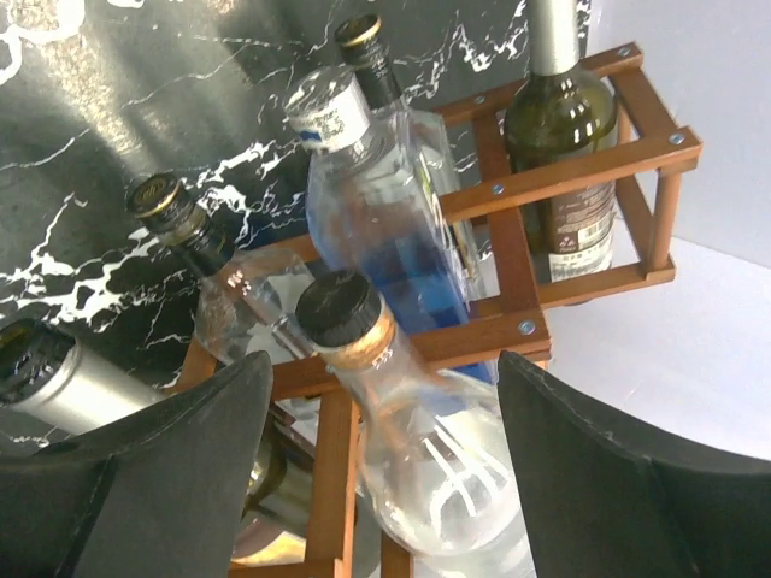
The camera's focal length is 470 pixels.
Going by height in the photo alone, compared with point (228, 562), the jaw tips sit higher.
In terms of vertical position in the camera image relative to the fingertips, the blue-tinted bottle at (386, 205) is further up.
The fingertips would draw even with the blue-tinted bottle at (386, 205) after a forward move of 8.7 cm.
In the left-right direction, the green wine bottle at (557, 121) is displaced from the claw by 11.1 cm to the right.
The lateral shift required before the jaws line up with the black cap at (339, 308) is 1.4 cm to the left.
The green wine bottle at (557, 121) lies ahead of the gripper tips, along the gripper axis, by 19.9 cm.
